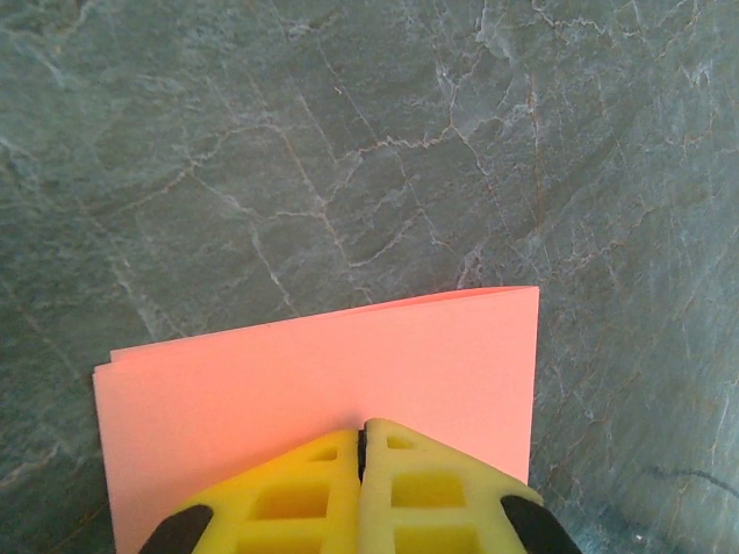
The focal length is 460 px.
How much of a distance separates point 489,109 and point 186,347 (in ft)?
0.29

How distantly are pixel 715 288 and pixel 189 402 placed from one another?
0.25 metres

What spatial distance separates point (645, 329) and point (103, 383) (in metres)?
0.19

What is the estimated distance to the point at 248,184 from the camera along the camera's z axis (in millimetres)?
76

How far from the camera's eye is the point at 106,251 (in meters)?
0.06

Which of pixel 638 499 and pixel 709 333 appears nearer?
pixel 638 499

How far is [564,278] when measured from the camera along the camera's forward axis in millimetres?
139

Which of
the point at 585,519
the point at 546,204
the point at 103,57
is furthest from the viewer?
the point at 585,519

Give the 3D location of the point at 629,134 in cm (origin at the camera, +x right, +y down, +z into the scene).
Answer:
(9.0, -4.9, 15.8)

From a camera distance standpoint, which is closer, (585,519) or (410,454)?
(410,454)

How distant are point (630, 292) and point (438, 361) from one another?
10.4 cm

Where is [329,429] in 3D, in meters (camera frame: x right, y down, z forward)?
(-0.008, 0.029, 0.088)

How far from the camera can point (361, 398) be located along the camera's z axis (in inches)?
3.60

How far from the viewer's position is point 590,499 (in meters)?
0.16

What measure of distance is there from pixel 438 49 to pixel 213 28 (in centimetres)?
5.1

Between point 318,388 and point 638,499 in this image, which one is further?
point 638,499

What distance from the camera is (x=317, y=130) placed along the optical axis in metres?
0.08

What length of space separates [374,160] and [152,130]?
0.04 m

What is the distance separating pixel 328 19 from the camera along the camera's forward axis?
83mm

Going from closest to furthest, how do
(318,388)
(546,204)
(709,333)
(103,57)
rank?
(103,57) → (318,388) → (546,204) → (709,333)

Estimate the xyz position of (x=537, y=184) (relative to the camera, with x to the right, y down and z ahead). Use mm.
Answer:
(46, -26, 126)

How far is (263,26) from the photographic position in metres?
0.07

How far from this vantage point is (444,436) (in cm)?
10.7
